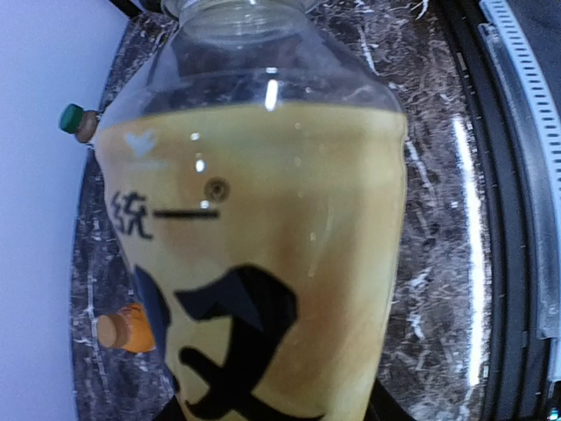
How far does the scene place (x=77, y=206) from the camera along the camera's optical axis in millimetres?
567

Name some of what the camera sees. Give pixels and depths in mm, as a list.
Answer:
- dark green cap [70,117]: 325 mm

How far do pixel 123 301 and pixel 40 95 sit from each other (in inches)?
18.65

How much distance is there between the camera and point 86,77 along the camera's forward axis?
58.7 centimetres

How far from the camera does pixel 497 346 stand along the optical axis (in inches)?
9.09

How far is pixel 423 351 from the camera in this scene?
0.26 m

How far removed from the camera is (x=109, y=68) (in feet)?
2.12

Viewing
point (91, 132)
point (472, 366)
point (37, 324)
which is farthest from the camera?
point (37, 324)

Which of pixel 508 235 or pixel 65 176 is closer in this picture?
pixel 508 235

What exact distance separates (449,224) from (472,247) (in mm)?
37

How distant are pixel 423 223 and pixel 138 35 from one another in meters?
0.75

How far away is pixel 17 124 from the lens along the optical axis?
0.43 m

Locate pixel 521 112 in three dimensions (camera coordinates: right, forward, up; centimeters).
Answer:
(29.7, 26.0, 11.8)

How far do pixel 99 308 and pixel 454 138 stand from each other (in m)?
0.60

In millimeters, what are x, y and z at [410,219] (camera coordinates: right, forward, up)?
(147, 299, -9)

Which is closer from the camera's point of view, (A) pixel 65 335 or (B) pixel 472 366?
(B) pixel 472 366

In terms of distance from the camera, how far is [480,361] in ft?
0.77

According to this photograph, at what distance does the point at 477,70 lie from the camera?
0.29m
